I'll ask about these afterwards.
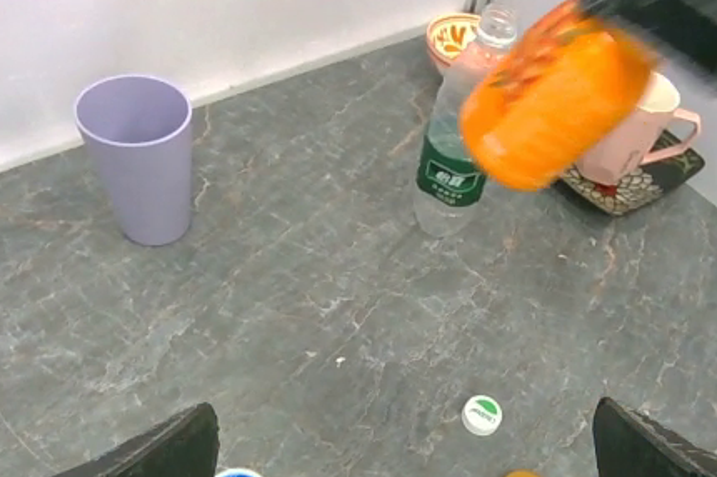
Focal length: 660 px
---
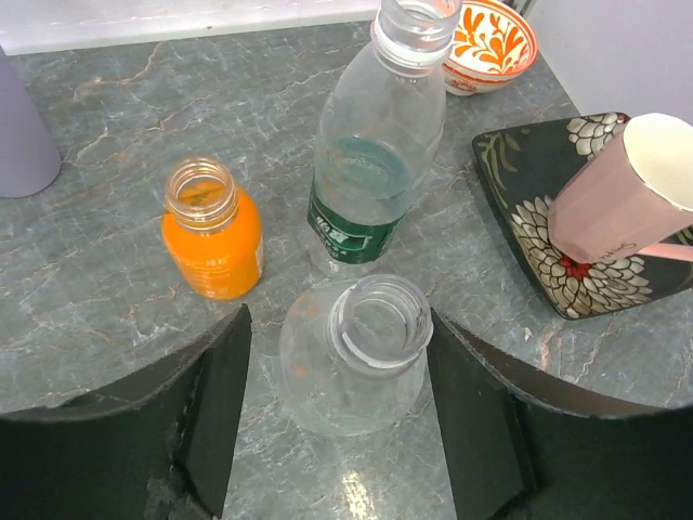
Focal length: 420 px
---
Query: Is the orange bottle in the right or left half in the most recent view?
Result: left
